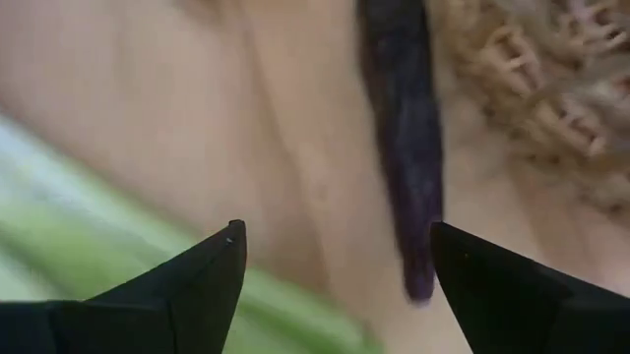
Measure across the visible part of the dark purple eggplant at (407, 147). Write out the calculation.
Actual size ≈ 3.3 cm
Opposite edges: (380, 151), (441, 144)
Apparent size = √((441 - 380)² + (151 - 144)²) = 61 px
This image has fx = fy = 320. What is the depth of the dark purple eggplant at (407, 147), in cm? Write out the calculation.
Depth = focal length · actual size / apparent size = 320 · 3.3 / 61 = 17.3 cm
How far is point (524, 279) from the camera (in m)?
0.066
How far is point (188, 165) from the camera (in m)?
0.166
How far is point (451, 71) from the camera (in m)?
0.182
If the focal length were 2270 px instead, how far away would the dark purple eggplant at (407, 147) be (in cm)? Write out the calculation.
Depth = focal length · actual size / apparent size = 2270 · 3.3 / 61 = 122.8 cm
